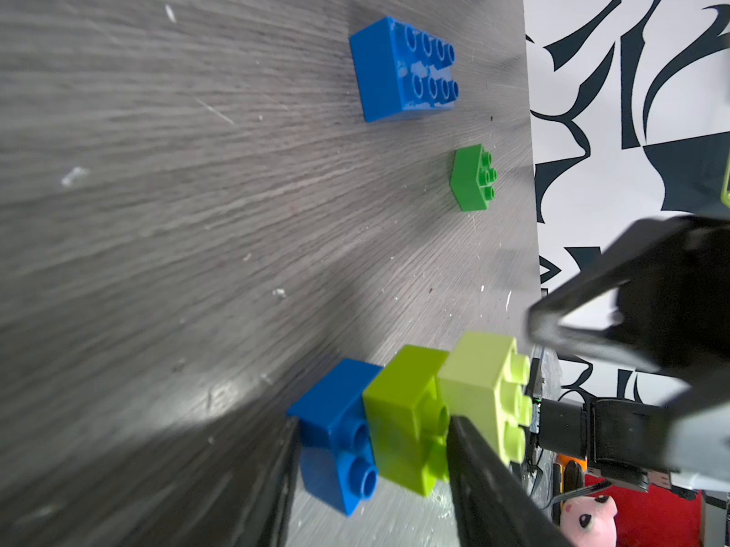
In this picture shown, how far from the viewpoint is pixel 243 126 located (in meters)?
0.074

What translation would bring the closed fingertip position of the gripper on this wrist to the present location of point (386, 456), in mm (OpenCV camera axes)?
(6, 2, -7)

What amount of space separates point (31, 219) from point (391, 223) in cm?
10.6

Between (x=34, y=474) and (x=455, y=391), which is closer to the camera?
(x=34, y=474)

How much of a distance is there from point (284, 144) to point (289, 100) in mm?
12

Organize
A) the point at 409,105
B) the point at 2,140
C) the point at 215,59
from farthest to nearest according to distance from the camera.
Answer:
the point at 409,105 → the point at 215,59 → the point at 2,140

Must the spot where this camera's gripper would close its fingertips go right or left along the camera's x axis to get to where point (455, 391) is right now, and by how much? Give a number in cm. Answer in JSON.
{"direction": "right", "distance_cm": 2.6}

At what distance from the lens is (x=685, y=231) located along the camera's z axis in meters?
0.120

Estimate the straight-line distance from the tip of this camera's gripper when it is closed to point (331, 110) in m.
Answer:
0.098

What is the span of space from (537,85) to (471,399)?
0.636 metres

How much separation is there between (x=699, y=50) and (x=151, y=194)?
707 mm

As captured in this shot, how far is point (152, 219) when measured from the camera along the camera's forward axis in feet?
0.197

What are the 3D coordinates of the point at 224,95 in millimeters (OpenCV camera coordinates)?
(-33, -39, 70)

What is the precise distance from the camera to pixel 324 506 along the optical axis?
0.103 m

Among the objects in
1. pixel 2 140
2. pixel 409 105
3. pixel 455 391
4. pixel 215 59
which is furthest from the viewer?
pixel 409 105

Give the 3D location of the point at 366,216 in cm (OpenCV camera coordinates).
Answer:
(0.1, -2.1, 11.6)

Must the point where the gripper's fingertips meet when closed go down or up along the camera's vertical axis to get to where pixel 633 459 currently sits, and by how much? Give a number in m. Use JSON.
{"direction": "down", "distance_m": 0.144}

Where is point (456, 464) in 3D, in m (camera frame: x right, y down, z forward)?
(0.025, 0.050, 0.087)

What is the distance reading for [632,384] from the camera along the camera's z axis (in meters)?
0.623

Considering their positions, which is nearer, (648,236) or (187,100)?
(187,100)

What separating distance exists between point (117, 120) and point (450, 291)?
6.68 inches

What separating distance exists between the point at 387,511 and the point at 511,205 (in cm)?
30.3

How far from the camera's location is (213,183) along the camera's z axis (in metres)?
0.069

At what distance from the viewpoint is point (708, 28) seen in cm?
42.0

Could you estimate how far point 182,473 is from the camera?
0.066 meters

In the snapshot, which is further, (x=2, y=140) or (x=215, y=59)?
(x=215, y=59)

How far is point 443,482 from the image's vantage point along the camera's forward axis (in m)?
0.189
